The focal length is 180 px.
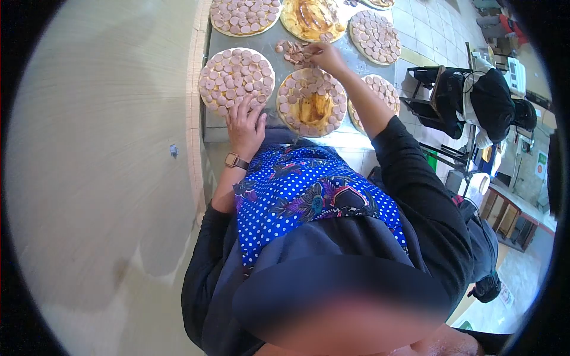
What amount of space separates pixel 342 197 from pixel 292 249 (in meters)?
0.088

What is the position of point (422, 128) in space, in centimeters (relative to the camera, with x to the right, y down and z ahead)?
(139.8, -47.5, 140.3)

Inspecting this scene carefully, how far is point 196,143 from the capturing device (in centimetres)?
48.7

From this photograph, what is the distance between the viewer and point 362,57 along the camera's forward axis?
45.1 cm

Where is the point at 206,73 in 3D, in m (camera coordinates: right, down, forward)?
(-0.212, -0.276, 0.405)

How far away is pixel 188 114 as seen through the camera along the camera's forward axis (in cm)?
44.9

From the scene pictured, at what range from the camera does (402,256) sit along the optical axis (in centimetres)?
13.2

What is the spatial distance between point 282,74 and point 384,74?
346mm

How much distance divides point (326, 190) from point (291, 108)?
1.034 ft

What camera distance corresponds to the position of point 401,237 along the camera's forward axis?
17.3 cm

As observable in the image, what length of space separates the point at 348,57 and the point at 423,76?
1498 millimetres

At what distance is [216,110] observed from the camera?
0.450m

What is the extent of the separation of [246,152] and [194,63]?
1.031 ft

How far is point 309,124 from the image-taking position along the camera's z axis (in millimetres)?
491

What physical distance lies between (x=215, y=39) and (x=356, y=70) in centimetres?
43.4

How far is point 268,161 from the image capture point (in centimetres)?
50.5

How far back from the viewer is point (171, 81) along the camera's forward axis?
304mm

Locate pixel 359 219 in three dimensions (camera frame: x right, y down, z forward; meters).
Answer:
(0.087, 0.051, 0.194)
